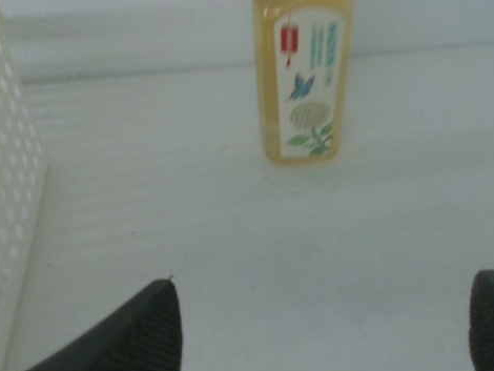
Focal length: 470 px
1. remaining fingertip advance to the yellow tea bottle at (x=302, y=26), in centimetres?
19.3cm
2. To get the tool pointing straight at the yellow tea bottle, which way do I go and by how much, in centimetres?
left 0.7cm, up 5.6cm
